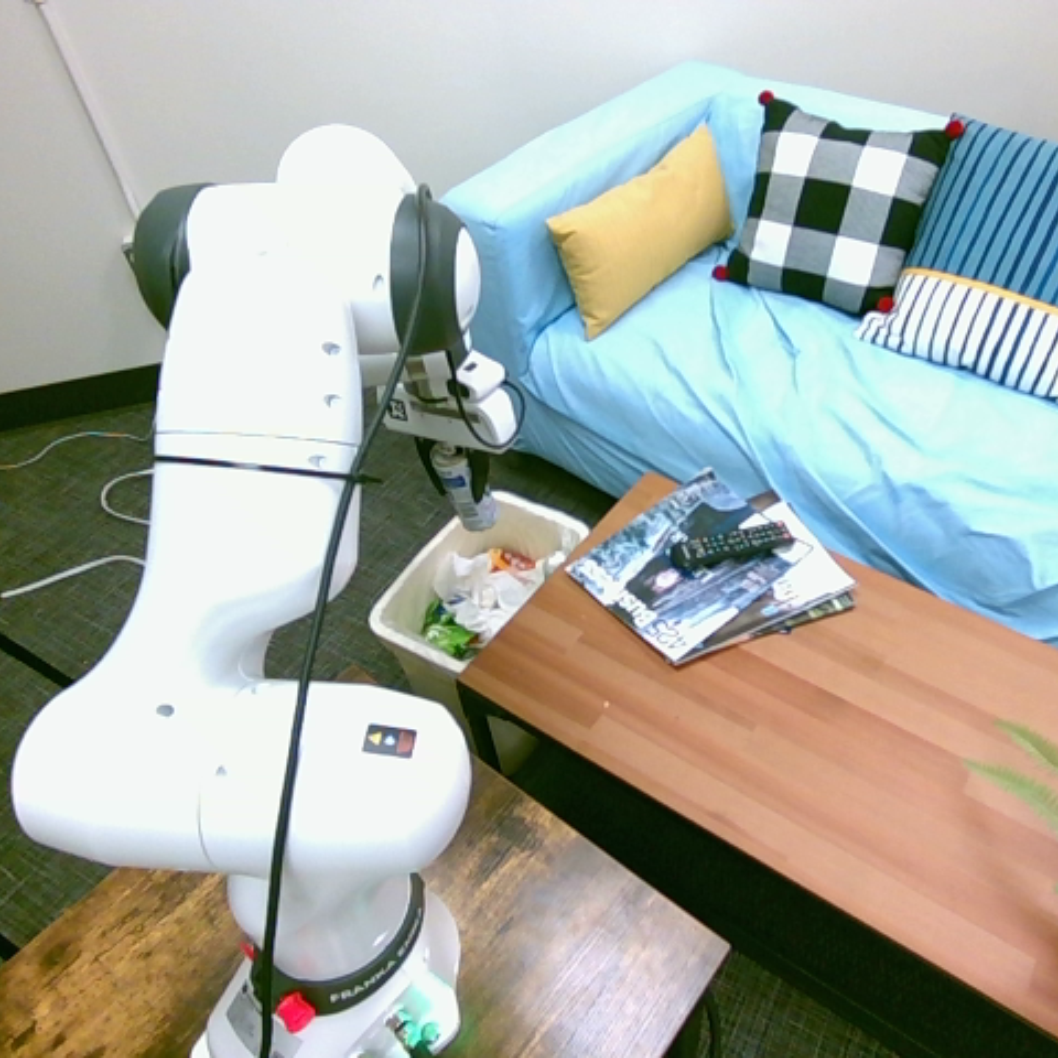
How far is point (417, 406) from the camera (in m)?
1.121
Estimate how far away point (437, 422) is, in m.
1.116
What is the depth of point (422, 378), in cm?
96.1
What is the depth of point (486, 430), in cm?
108.4
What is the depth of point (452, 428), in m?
1.109
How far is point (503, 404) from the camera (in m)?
1.080
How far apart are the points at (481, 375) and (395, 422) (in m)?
0.168
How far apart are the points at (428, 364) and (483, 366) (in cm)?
13.6
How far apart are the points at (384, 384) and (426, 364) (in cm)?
5.7
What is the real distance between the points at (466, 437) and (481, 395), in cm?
8.0
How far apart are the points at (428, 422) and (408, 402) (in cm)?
3.7
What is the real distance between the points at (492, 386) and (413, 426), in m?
0.148
